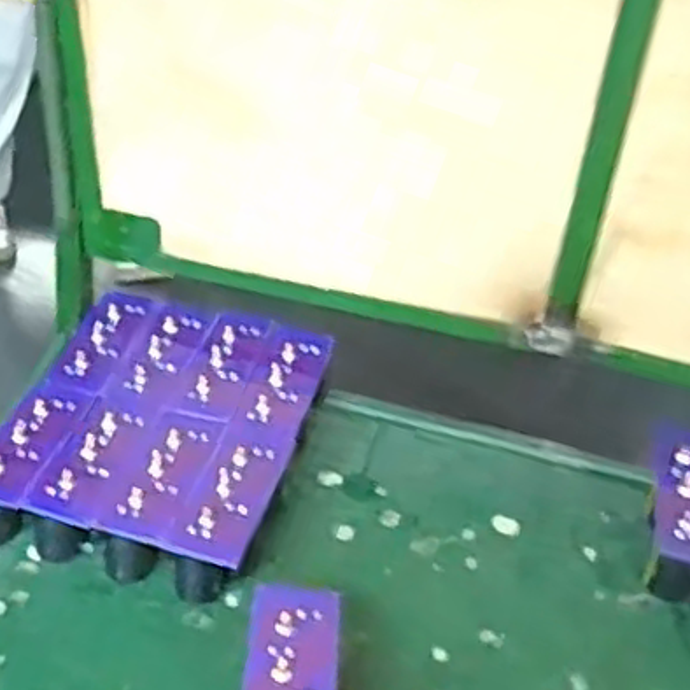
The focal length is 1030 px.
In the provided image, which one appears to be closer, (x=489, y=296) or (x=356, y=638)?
(x=356, y=638)

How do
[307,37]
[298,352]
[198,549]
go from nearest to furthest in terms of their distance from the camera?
[198,549] < [307,37] < [298,352]

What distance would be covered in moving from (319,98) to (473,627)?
419mm

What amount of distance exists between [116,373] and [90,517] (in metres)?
0.172

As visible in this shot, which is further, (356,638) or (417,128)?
(417,128)

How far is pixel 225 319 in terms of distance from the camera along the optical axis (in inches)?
36.83

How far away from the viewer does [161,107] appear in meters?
0.835

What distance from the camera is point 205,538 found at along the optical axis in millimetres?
731

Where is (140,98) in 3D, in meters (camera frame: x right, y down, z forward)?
(-0.168, -0.202, 0.826)

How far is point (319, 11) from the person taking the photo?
2.566 feet

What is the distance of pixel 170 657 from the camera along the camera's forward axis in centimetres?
70.9

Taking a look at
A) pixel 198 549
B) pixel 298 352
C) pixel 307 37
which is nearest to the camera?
pixel 198 549

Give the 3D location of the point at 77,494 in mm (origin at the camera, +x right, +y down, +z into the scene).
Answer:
(-192, 107, 744)

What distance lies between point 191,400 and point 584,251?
33.3 cm

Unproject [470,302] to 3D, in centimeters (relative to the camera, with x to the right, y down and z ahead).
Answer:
(10.4, -3.6, 87.3)

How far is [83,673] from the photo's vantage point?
2.267 feet

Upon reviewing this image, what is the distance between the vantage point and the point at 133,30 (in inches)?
31.06

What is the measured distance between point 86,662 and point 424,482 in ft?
1.036

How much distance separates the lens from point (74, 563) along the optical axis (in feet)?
2.521

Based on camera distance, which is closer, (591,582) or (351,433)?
(591,582)

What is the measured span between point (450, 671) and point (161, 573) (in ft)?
0.697

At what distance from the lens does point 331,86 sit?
0.822m

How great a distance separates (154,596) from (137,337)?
25.0 cm
